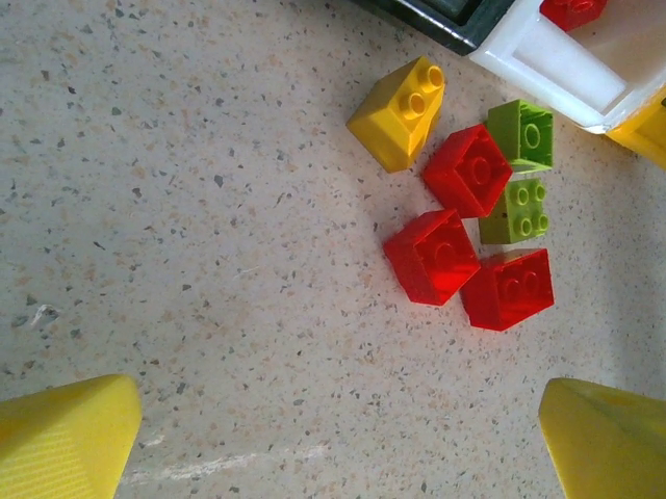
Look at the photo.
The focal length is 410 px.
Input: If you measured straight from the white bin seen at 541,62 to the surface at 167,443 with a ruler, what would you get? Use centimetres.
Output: 22.7
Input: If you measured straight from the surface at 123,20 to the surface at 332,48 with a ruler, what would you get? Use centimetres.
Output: 8.1
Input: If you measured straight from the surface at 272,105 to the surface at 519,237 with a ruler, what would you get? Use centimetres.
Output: 14.1
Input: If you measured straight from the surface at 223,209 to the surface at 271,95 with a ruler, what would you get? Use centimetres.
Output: 5.0
